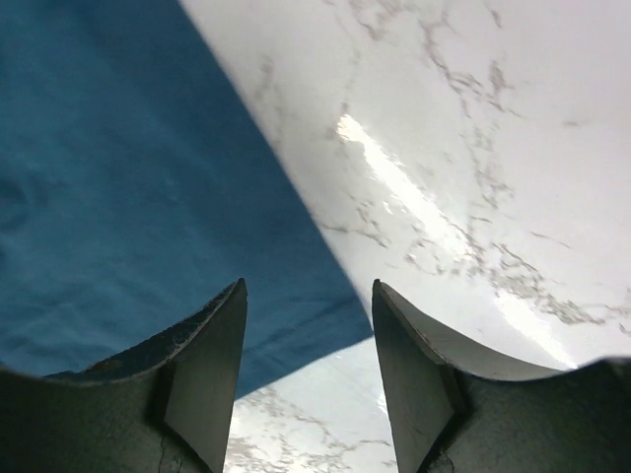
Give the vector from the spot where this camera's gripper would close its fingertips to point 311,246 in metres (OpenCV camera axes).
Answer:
(0.001, -0.016, 0.026)

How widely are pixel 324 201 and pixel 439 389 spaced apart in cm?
10.8

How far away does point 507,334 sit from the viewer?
192 millimetres

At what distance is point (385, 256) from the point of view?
0.18 m

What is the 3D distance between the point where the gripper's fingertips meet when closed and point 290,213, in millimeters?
38

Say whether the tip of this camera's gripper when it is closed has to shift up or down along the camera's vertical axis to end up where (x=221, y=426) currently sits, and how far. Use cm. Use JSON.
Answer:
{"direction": "down", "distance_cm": 3.2}

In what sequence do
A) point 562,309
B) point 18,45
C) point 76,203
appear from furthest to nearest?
point 562,309
point 76,203
point 18,45

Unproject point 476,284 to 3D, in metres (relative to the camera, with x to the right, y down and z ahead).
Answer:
(0.078, 0.022, 0.183)

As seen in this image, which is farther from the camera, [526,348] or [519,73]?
[526,348]

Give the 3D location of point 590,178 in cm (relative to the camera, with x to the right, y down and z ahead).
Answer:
(12.2, -2.6, 16.9)

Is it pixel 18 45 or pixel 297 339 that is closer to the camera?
pixel 18 45

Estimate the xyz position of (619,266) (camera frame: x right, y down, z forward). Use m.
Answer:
(0.147, 0.014, 0.183)

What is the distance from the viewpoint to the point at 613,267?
0.599ft

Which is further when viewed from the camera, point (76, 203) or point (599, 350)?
point (599, 350)

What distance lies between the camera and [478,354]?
0.262 ft

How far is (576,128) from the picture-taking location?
162 mm

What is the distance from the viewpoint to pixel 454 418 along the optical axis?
0.210 ft

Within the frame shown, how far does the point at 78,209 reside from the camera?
0.16m

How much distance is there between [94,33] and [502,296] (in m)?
0.21

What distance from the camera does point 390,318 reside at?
114 millimetres

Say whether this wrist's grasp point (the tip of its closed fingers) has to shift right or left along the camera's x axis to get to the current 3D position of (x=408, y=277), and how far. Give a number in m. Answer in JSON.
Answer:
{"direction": "right", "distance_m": 0.047}

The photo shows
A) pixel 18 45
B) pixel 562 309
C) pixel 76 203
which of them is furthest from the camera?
pixel 562 309

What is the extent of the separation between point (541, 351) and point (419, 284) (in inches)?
3.06

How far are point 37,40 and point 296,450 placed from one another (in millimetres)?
223

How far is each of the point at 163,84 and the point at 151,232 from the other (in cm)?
6.2

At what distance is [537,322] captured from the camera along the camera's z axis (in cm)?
19.1
